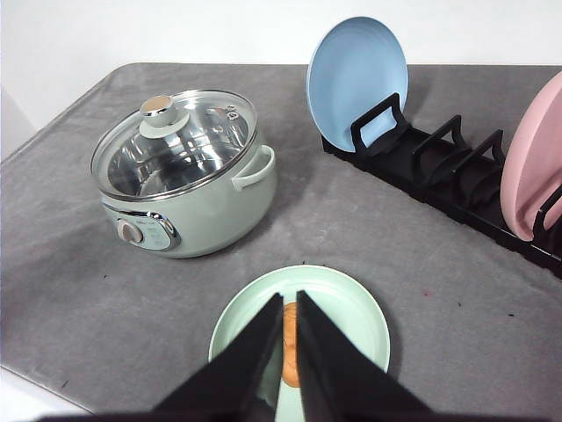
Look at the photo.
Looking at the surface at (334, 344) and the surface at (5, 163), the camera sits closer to the surface at (334, 344).
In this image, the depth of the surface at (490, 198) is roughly 535 mm.
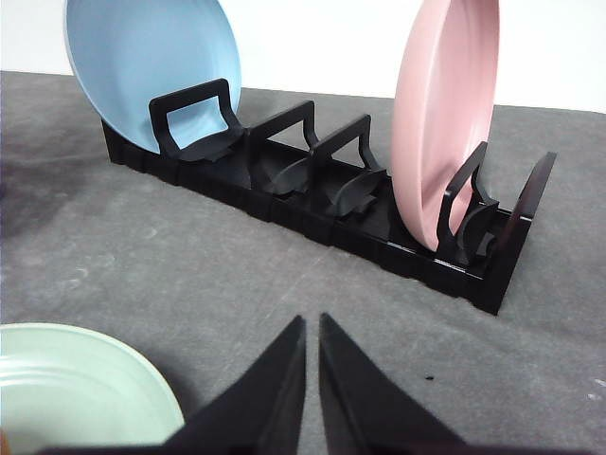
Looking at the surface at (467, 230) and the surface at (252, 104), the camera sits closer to the surface at (467, 230).
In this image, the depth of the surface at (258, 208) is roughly 377 mm.
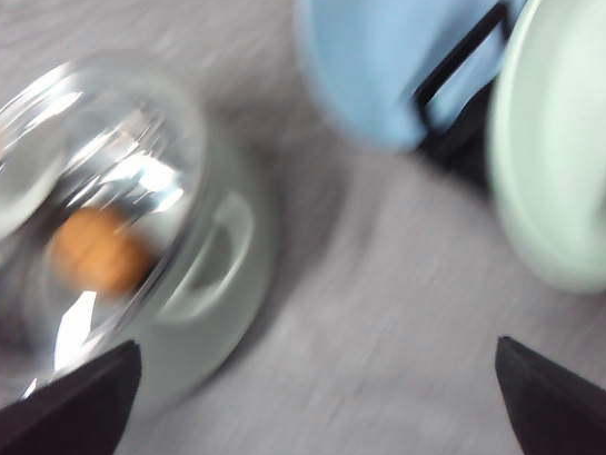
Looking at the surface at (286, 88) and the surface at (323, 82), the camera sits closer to the surface at (323, 82).
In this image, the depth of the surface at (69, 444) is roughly 90 mm.
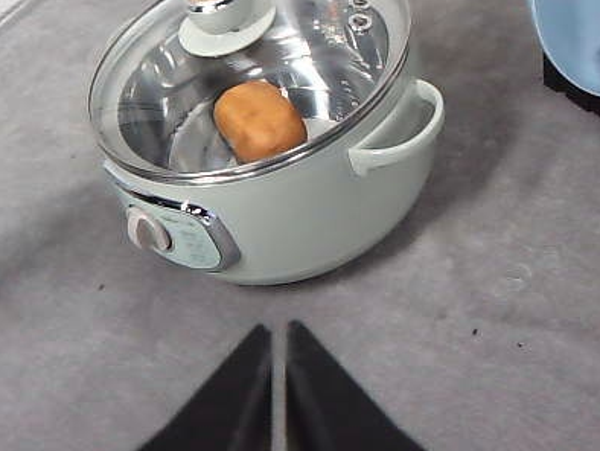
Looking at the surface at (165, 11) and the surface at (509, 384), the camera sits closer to the surface at (509, 384).
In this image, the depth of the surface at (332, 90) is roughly 556 mm.
